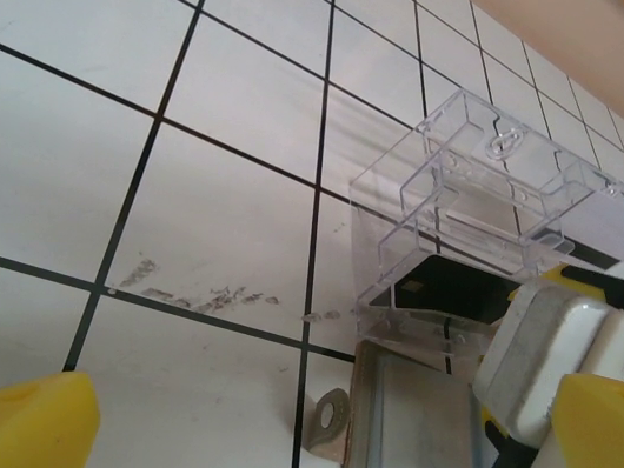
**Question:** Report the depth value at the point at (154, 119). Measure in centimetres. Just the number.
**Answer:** 24.2

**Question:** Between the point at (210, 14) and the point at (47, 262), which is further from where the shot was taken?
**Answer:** point at (210, 14)

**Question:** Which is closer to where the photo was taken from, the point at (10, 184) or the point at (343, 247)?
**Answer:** point at (10, 184)

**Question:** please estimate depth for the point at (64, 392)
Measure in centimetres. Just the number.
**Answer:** 8.6

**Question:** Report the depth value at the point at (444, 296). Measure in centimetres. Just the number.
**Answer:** 26.1

